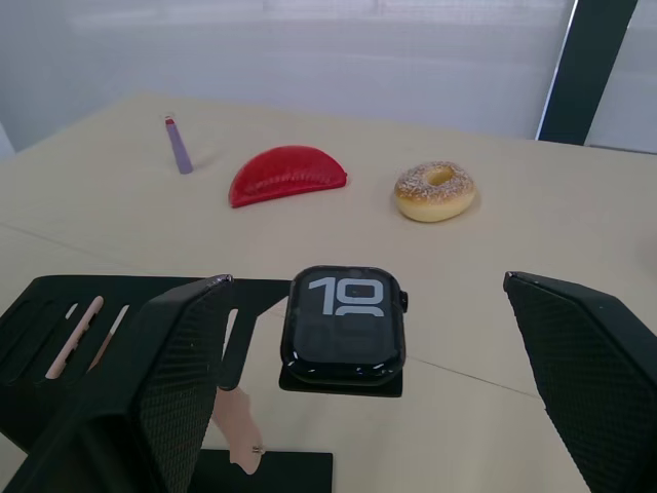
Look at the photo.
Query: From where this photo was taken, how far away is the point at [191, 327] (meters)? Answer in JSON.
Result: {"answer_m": 0.075}
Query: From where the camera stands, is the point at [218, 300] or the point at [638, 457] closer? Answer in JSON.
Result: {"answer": "point at [638, 457]"}
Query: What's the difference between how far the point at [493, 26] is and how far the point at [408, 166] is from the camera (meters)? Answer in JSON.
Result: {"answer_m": 0.111}
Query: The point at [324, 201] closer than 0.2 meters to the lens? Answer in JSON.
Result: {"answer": false}
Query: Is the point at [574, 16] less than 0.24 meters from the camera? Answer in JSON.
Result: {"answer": false}
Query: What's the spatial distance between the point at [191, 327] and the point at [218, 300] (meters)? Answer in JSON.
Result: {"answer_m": 0.019}
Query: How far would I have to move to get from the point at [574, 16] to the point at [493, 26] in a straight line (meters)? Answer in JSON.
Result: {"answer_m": 0.113}
